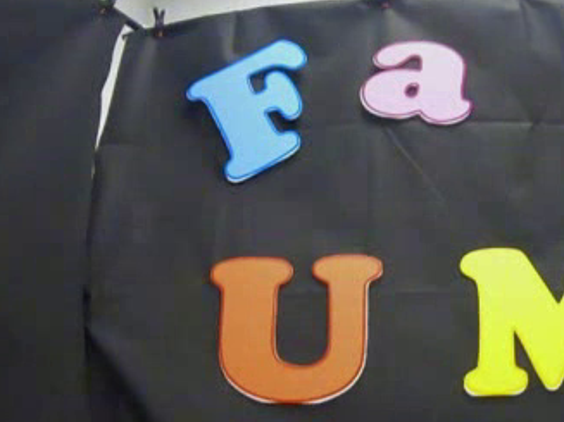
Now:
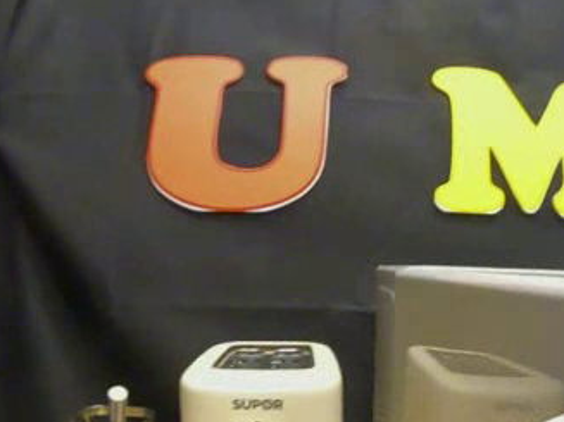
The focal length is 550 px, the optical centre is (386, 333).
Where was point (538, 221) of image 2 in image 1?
[562, 396]
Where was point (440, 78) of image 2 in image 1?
[467, 264]
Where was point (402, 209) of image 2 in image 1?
[436, 395]
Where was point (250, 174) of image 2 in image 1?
[305, 370]
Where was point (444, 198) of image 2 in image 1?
[472, 384]
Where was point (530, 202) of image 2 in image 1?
[552, 379]
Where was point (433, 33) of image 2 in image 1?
[460, 213]
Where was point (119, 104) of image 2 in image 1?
[192, 300]
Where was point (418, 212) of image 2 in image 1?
[450, 397]
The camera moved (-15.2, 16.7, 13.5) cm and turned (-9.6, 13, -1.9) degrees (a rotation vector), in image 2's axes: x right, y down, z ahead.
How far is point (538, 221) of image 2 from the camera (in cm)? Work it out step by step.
Same point in image 1: (562, 396)
Lens distortion: too large to triangulate
Depth by eye ≈ 83.0 cm
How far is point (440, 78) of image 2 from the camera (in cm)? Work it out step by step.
Same point in image 1: (467, 264)
Lens distortion: too large to triangulate
Depth by eye ≈ 80.7 cm
